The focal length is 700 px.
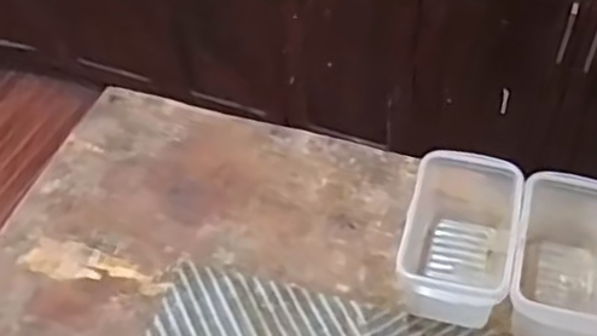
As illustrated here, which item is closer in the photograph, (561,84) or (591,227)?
(591,227)

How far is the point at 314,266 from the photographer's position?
0.75 metres

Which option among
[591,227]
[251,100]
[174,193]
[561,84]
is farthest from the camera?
[251,100]

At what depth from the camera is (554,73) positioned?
4.399ft

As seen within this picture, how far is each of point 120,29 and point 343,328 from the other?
4.732 ft

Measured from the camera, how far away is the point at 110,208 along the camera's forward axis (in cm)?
82.8

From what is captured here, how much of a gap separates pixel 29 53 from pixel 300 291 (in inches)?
63.72

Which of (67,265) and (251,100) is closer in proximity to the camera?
(67,265)

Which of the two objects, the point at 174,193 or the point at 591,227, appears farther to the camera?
the point at 174,193

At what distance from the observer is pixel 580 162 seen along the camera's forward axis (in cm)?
143.6

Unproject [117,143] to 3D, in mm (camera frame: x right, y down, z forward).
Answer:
(-204, -31, 876)

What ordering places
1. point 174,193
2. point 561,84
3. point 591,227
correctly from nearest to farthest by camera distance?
point 591,227 → point 174,193 → point 561,84

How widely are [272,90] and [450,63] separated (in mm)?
511

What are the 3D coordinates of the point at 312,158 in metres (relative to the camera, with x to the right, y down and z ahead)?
(0.019, -0.011, 0.830)

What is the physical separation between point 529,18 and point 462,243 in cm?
74.0

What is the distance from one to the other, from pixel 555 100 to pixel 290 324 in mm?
907

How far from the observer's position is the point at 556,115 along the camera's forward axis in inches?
54.78

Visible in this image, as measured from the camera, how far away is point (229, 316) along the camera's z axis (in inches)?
28.28

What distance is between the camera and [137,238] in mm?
790

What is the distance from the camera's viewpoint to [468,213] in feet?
2.51

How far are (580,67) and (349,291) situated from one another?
2.631 ft

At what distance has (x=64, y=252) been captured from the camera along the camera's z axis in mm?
787

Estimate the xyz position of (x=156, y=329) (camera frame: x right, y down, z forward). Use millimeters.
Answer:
(-129, 151, 719)
